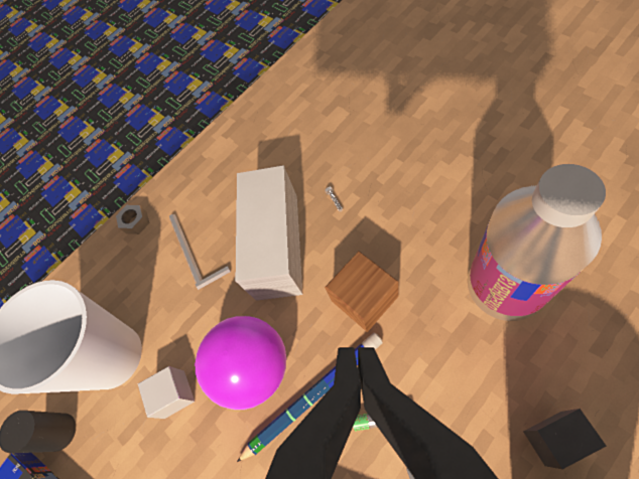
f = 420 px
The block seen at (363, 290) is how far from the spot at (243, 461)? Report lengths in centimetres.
15.7 centimetres
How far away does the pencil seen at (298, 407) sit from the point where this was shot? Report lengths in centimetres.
31.6 centimetres
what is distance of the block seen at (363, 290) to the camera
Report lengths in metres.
0.315 metres
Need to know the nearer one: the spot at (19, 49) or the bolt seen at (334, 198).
the bolt seen at (334, 198)
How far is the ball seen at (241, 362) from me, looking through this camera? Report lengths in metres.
0.283 metres
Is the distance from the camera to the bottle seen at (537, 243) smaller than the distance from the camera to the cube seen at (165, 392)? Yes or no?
yes
